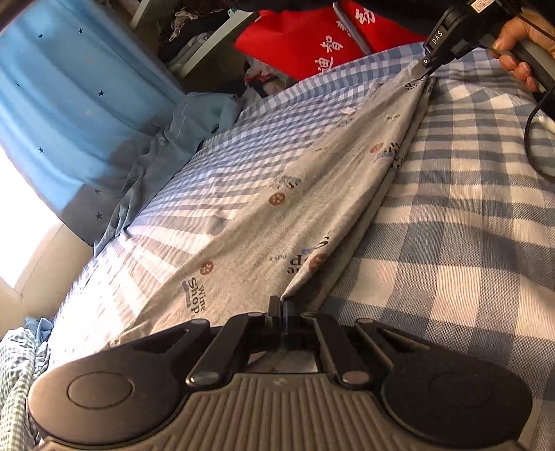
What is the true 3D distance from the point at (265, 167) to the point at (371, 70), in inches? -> Around 12.3 in, point to point.
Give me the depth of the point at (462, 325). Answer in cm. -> Estimated at 10.0 cm.
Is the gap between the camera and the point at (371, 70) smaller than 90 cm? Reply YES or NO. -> YES
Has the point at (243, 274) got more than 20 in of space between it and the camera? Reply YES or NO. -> NO
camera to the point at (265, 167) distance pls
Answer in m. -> About 0.391 m.
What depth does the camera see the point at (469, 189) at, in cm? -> I'd estimate 14.7 cm.
